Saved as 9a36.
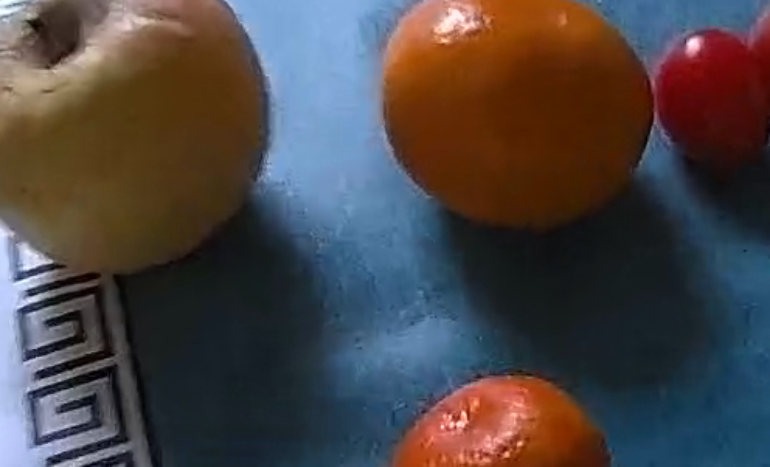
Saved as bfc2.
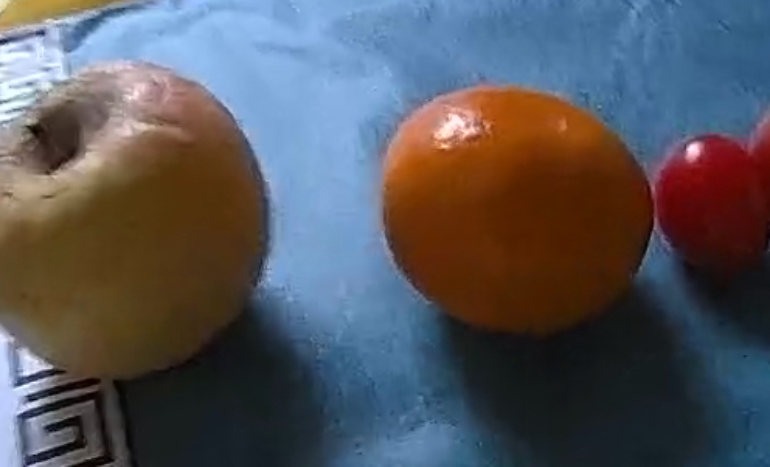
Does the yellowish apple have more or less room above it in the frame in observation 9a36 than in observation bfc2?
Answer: Less.
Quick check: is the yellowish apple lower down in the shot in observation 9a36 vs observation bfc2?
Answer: No.
